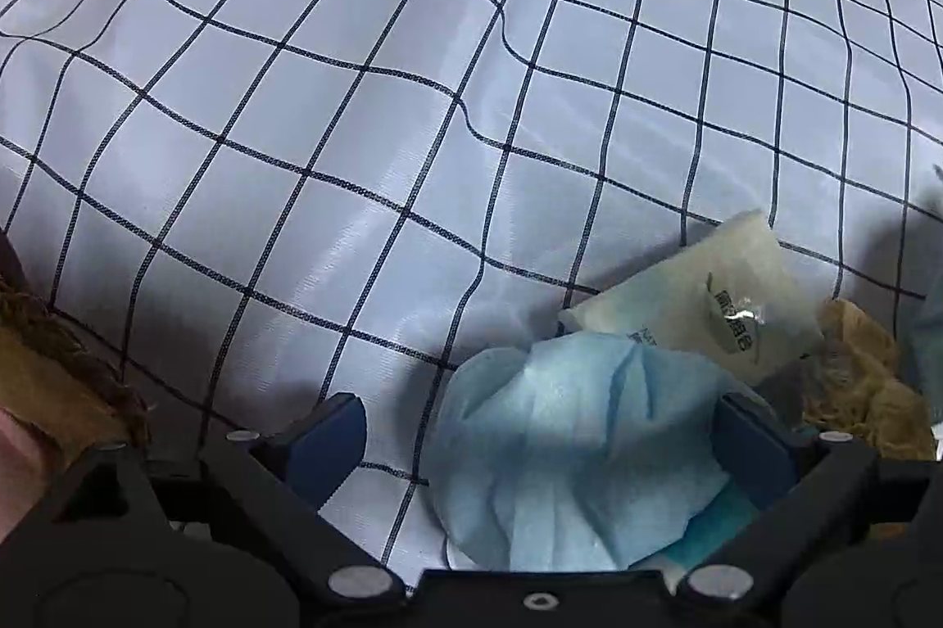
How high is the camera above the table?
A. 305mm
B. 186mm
B
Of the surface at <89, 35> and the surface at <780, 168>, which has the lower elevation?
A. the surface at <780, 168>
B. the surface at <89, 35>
A
